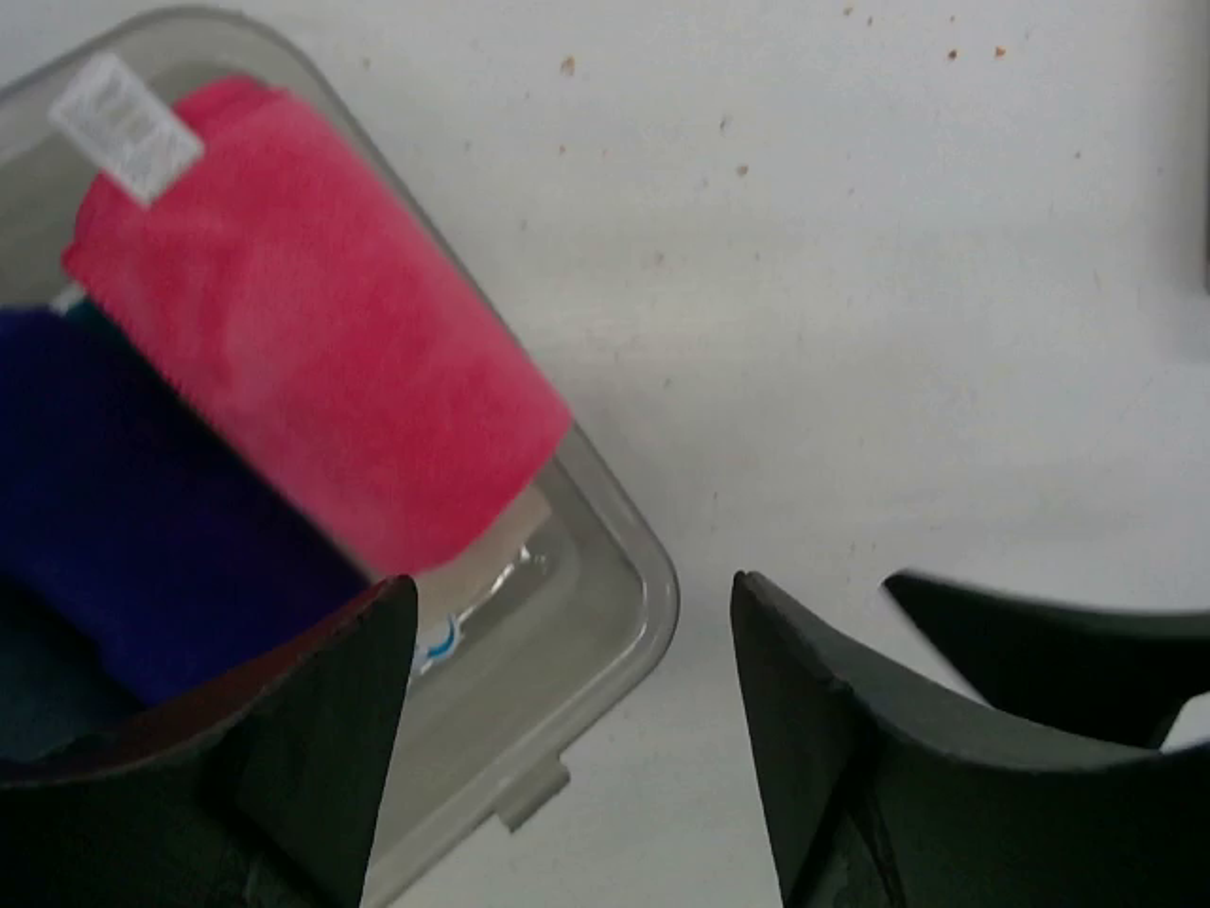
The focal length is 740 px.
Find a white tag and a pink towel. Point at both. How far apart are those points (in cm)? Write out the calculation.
White tag: pixel (106, 112), depth ≈ 21.1 cm
Pink towel: pixel (278, 284), depth ≈ 22.7 cm
Gap across the image ≈ 6.3 cm
Depth gap = 22.7 − 21.1 = 1.6 cm
Distance = √(gap across the image² + depth gap²) = √(6.3² + 1.6²) = 6.5 cm
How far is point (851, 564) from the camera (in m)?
0.46
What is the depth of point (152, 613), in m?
0.23
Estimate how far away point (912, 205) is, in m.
0.44
